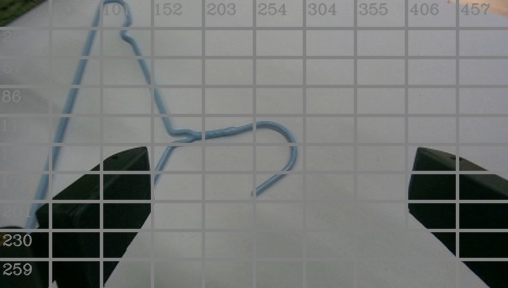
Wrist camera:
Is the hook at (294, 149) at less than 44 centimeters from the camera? Yes.
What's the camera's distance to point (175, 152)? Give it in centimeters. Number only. 21.0
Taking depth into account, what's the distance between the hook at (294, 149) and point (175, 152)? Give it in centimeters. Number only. 9.5
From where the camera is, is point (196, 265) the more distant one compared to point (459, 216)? Yes.
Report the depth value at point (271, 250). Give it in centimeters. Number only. 17.3
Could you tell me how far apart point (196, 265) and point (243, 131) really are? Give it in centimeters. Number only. 10.5
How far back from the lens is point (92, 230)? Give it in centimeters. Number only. 6.1
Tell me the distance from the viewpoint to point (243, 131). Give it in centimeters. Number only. 21.5
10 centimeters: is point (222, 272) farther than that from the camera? Yes.
